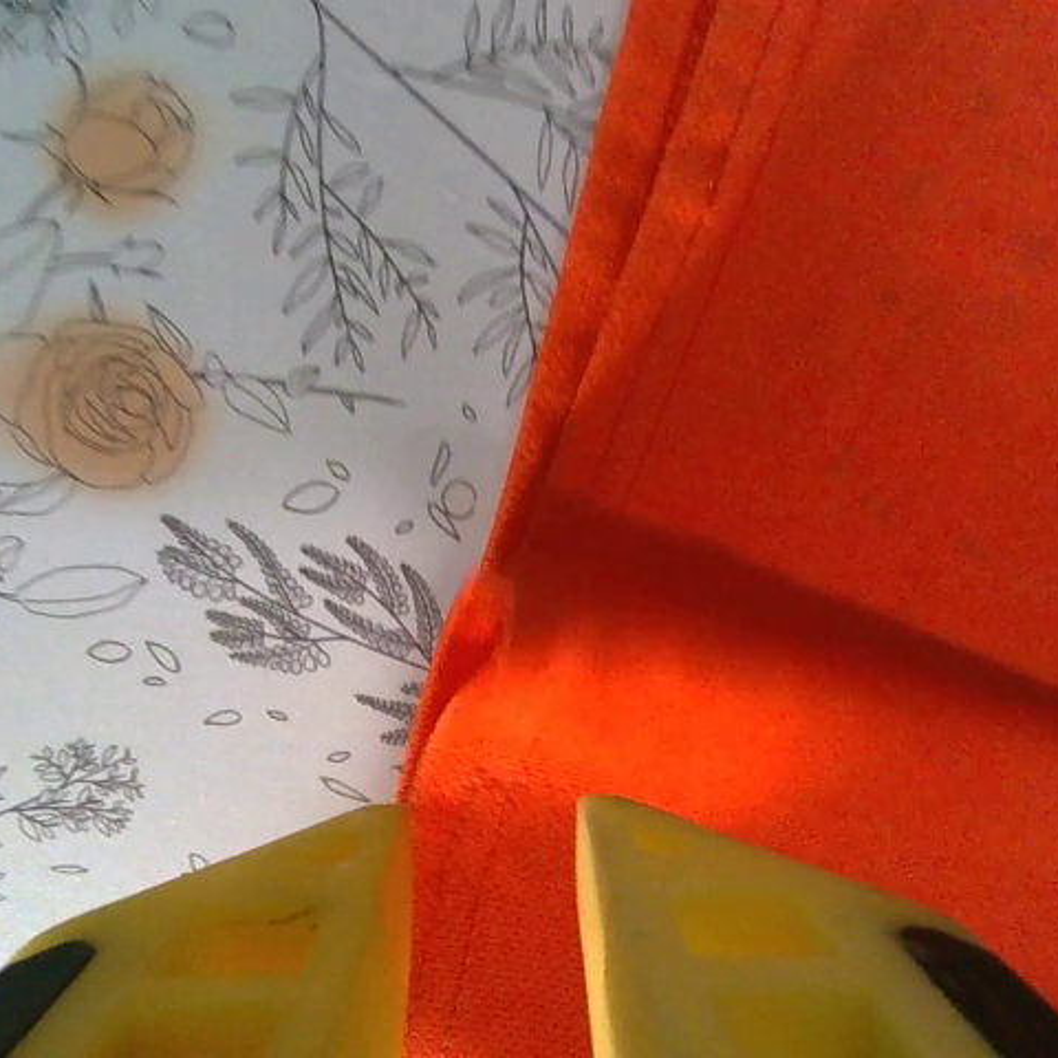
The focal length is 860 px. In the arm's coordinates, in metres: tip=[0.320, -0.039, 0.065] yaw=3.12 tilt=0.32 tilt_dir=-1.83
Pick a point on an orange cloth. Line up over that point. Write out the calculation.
Orange cloth: pixel (860, 353)
Where the gripper would land: (469, 695)
Error right in the picture ≈ 0.064 m
Error up in the picture ≈ 0.055 m
Picture right, in the arm's axes = (cos(yaw), sin(yaw)) = (cos(3.12), sin(3.12)) = (-1.000, 0.022)
Picture up, in the arm's axes = (-sin(yaw), cos(yaw)) = (-0.022, -1.000)
Move = error right · picture right + error up · picture up = 0.064 · (-1.000, 0.022) + 0.055 · (-0.022, -1.000) = (-0.065, -0.054) m
New position = tip + move = (0.320, -0.039) + (-0.065, -0.054) = (0.255, -0.093) m
Distance to move = √((-0.065)² + (-0.054)²) = 0.085 m
Lined up to begin with (within 0.02 m)? 0.085 ≥ 0.02, so no
